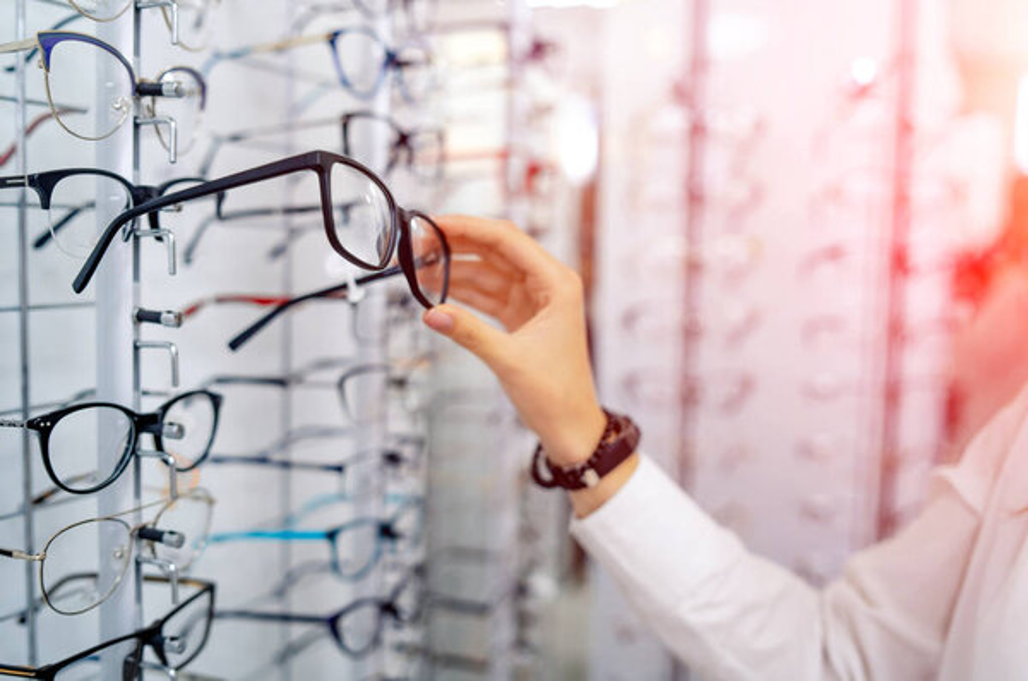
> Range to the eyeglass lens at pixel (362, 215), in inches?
Approximately 19.6 inches.
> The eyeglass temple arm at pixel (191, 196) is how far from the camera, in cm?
Maybe 41.2 centimetres.
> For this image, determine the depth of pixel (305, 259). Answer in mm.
The depth is 722 millimetres.
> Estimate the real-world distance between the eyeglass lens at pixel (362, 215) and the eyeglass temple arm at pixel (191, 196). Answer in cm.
Best guess: 10.0 centimetres.
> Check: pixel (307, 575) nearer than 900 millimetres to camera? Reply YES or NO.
YES
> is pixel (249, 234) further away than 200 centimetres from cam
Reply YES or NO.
NO
